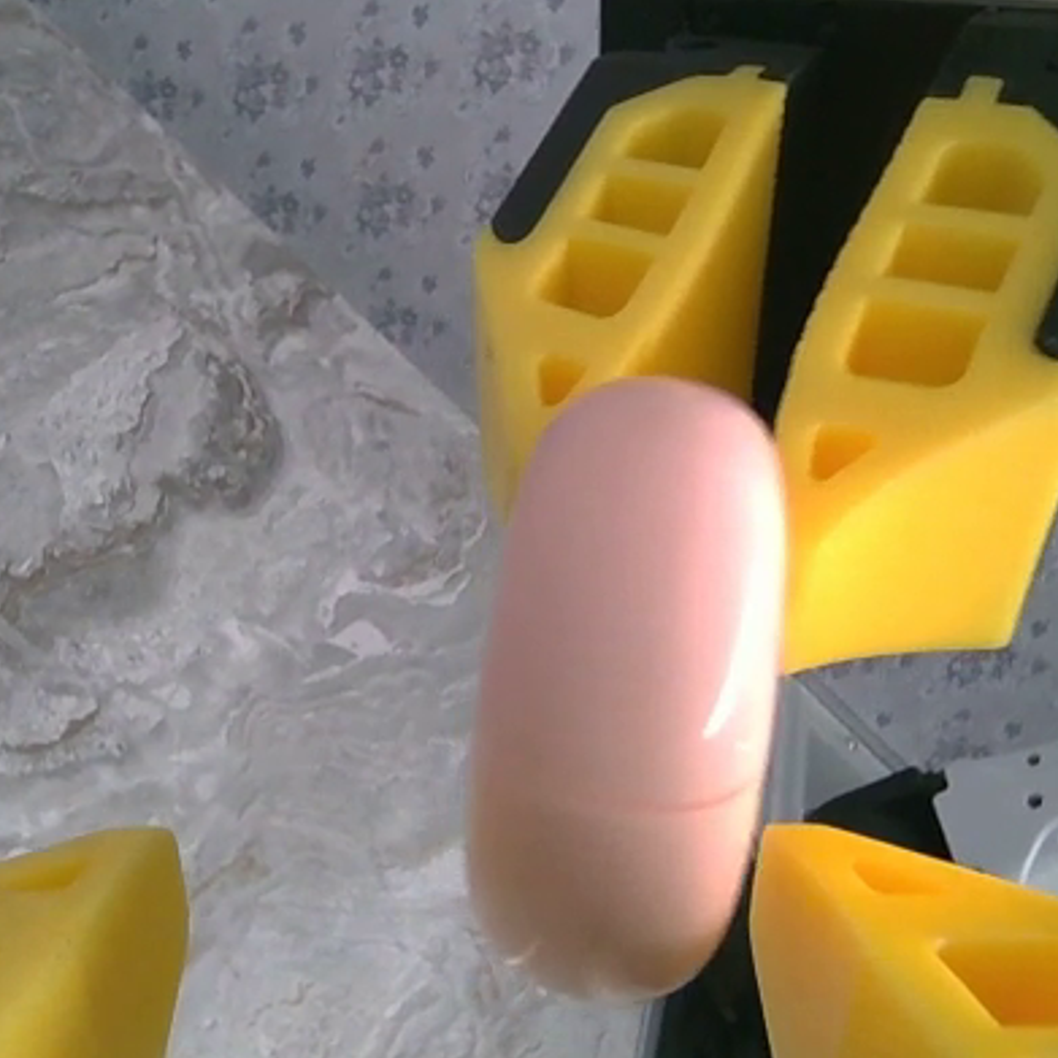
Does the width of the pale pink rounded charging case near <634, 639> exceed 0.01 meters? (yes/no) yes
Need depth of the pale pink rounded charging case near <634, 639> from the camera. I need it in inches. Roughly 3.0 inches from the viewpoint.
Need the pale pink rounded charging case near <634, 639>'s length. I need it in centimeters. About 4.9 centimeters.
